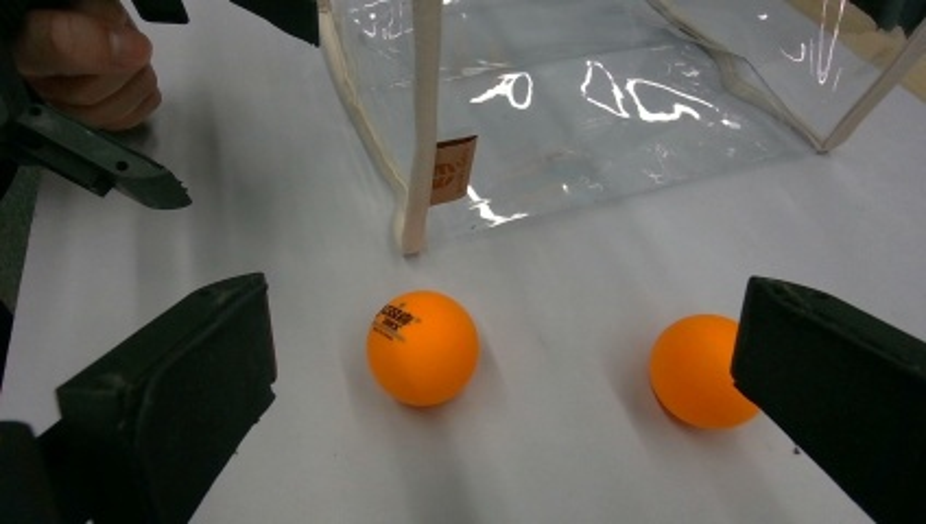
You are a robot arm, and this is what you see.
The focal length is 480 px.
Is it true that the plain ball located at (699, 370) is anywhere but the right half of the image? no
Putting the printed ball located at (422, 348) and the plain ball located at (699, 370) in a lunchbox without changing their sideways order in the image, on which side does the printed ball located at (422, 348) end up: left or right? left
